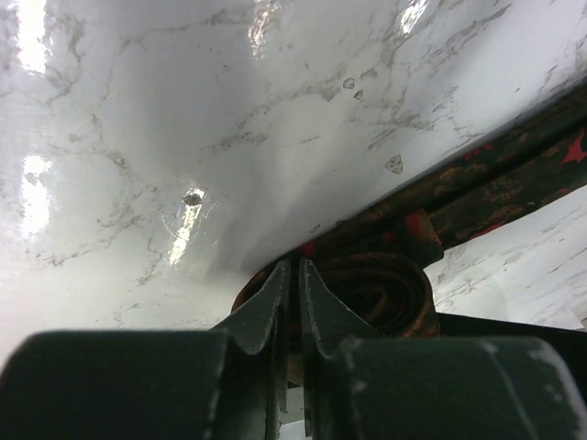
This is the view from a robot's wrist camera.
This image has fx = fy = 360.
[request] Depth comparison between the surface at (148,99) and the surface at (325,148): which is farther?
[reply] The farther one is the surface at (325,148).
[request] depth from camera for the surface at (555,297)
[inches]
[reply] 14.8 in or so.
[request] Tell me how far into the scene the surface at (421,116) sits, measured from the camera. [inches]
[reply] Its depth is about 4.7 in.
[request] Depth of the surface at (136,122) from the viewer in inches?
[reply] Looks like 3.6 in.
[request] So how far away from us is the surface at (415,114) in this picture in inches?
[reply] Estimated at 4.7 in.
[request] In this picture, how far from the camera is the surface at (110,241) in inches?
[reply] The depth is 4.8 in.
